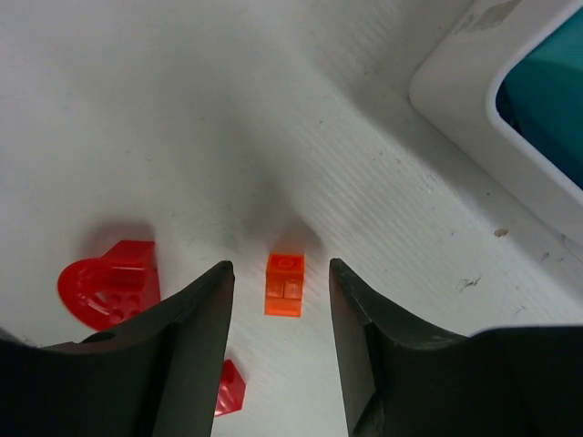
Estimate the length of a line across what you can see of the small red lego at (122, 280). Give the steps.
Actual span ≈ 4.3 cm
Edge pixels: (67, 306), (156, 265)
Apparent span = √((156 − 67)² + (306 − 265)²) = 98 px
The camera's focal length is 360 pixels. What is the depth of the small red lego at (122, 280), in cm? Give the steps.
Depth = focal length × actual span ÷ apparent span = 360 × 4.3 ÷ 98 = 15.8 cm
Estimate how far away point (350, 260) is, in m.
0.16
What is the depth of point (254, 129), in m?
0.14
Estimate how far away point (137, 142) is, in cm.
14.6
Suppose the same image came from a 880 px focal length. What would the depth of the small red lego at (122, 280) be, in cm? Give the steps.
Depth = focal length × actual span ÷ apparent span = 880 × 4.3 ÷ 98 = 38.6 cm
